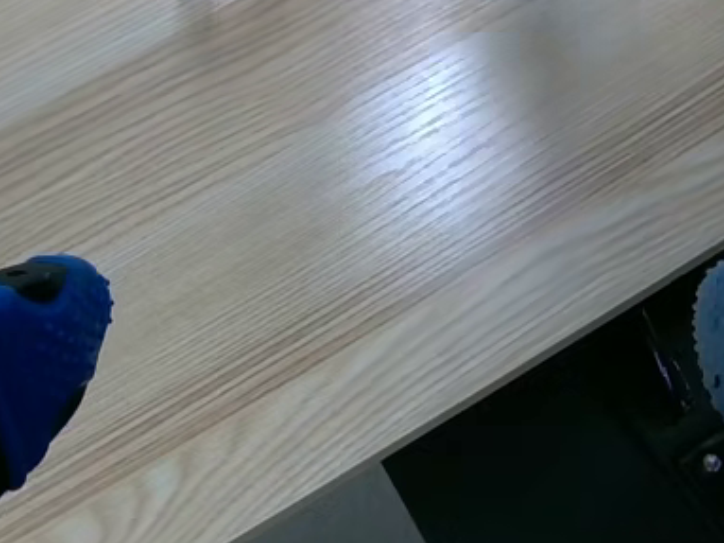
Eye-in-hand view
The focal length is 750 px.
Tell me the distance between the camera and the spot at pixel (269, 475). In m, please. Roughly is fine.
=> 0.25
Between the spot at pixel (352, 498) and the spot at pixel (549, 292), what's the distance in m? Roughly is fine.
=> 0.74
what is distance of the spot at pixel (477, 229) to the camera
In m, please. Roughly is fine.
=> 0.27
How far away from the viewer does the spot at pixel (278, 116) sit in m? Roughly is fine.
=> 0.30
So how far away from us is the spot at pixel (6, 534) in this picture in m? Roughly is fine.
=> 0.25
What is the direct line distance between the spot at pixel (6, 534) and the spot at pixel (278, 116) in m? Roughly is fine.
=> 0.18
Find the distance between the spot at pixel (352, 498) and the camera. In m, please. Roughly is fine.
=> 0.94
